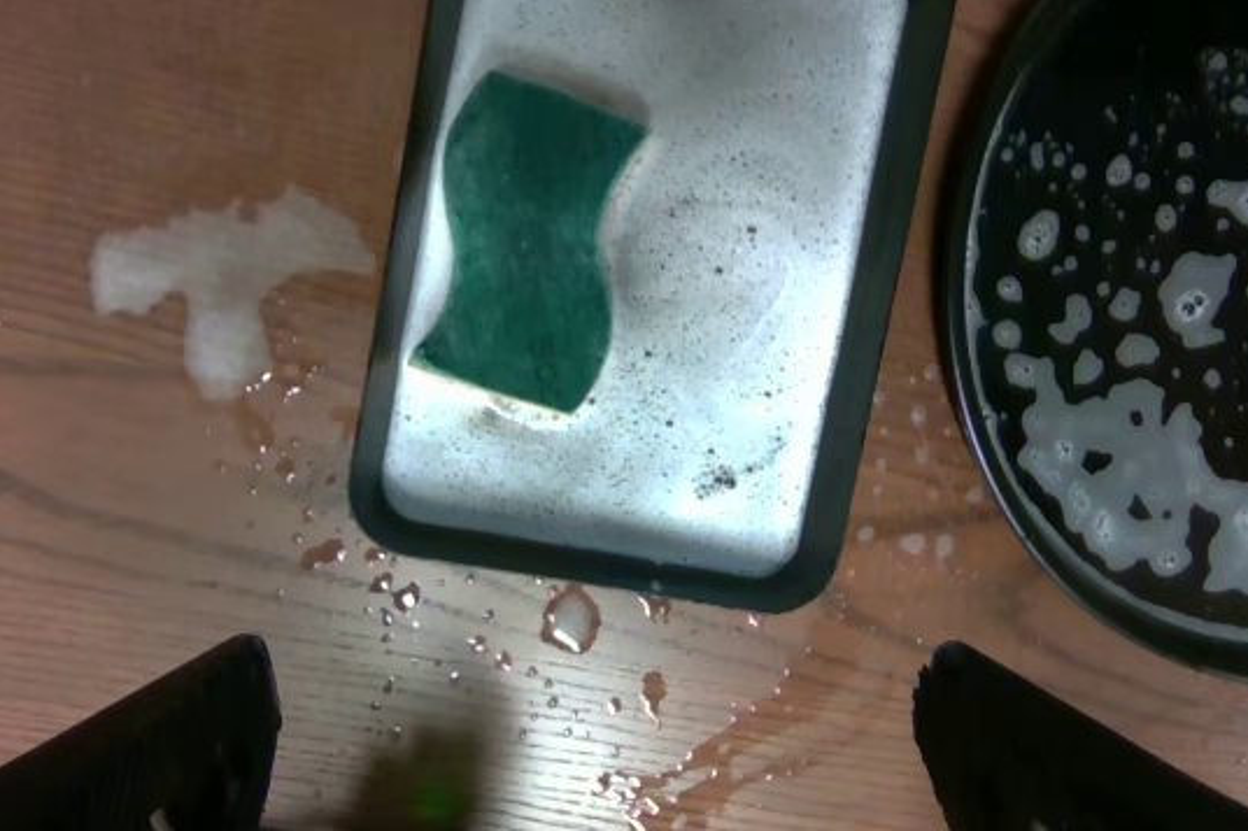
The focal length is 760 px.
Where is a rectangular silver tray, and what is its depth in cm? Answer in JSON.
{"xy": [781, 343], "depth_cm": 31.1}
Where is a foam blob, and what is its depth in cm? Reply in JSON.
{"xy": [222, 271], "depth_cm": 30.3}
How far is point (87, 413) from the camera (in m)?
0.305
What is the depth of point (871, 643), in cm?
33.7
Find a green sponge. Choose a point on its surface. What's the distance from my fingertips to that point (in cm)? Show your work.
Where the fingertips would meet: at (592, 681), depth ≈ 9.5 cm
Green sponge: at (536, 238), depth ≈ 28.0 cm
Forward = object depth − fingertip depth = 28.0 − 9.5 = 18.5 cm
Right of the fingertips ≈ -2.3 cm
Down from the fingertips ≈ -9.8 cm
Total distance = √(forward² + right² + down²) = √(18.5² + (-2.3)² + (-9.8)²) = 21.1 cm
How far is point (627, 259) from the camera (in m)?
0.305
